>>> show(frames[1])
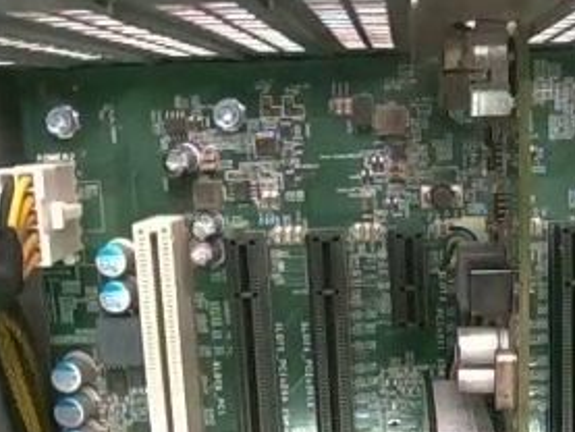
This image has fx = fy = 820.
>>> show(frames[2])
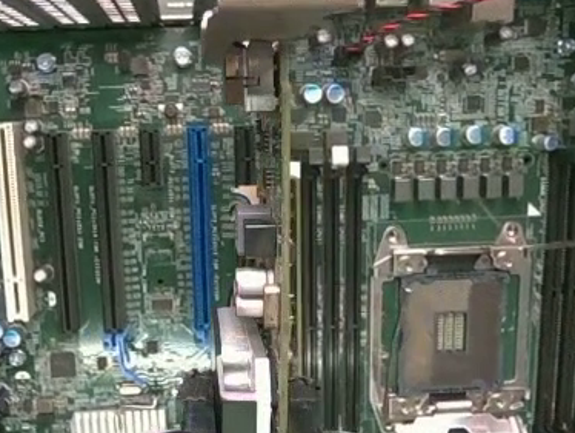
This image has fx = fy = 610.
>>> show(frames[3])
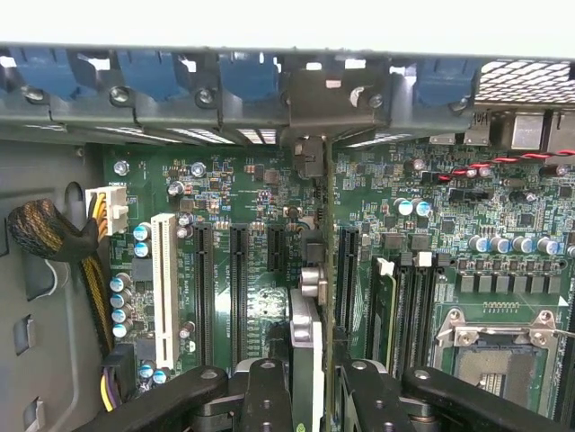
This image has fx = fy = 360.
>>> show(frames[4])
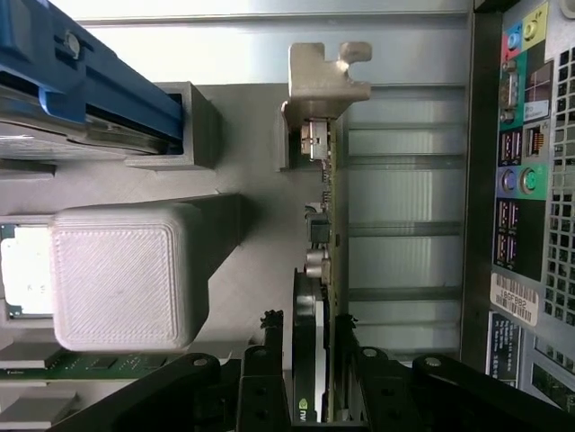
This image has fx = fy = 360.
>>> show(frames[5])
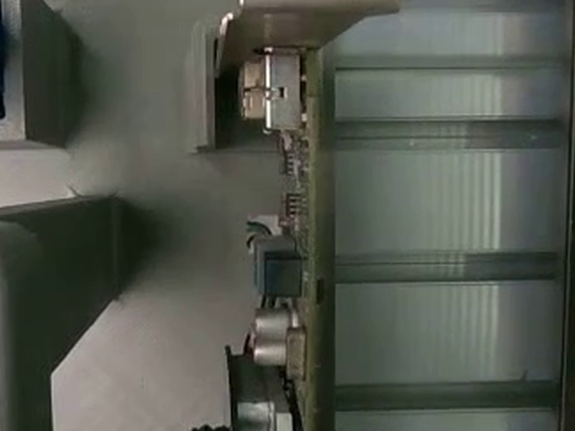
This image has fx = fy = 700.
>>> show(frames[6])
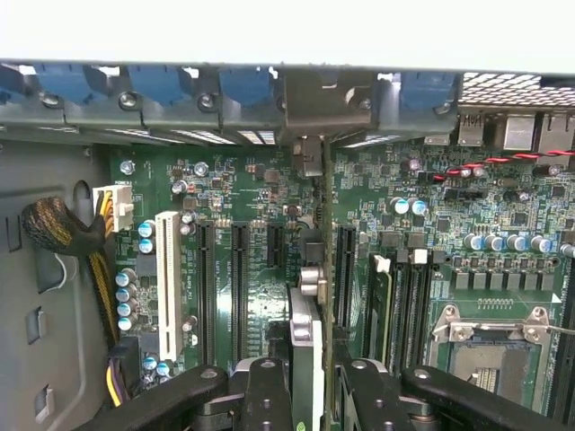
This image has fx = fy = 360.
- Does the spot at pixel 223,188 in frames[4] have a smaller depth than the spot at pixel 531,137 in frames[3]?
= No
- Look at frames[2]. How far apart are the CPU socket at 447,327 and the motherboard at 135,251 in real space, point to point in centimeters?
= 15.1
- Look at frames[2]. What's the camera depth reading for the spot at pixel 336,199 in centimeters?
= 27.5
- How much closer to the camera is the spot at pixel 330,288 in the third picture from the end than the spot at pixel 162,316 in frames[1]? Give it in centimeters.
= 7.4
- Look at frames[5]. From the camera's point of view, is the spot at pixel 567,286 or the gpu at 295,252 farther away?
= spot at pixel 567,286
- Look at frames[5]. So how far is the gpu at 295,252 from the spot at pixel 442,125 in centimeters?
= 9.3
